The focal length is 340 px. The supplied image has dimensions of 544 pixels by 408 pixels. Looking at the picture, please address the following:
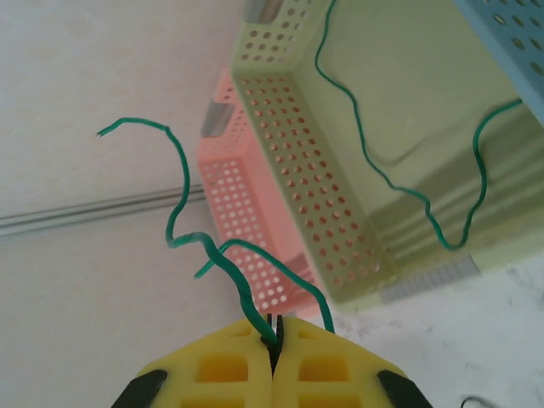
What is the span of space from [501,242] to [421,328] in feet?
0.620

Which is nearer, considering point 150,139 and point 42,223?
point 150,139

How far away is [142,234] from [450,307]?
643 millimetres

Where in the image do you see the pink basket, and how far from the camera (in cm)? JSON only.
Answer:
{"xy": [247, 212], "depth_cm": 54.4}

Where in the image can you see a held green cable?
(183, 200)

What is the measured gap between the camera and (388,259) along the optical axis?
32.8 centimetres

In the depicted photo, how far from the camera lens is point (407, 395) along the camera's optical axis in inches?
2.24

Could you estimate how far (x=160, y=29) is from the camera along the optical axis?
1.194 ft

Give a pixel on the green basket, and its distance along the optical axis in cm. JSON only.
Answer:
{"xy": [340, 195], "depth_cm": 34.8}

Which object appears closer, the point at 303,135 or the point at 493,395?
the point at 493,395

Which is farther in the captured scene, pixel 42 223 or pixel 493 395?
pixel 42 223

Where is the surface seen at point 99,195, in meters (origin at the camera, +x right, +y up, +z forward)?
(-0.353, 0.022, 0.680)

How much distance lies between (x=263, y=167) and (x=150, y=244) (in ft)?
1.236

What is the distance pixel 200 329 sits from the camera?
2.350 feet

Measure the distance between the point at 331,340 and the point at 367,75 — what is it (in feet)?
0.947

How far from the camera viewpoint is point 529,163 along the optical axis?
0.213 metres

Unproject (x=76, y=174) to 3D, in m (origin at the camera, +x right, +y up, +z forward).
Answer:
(-0.338, 0.055, 0.575)

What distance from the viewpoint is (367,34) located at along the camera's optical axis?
0.981 feet

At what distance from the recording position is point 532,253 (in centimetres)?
15.1

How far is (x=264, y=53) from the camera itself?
37.1 cm
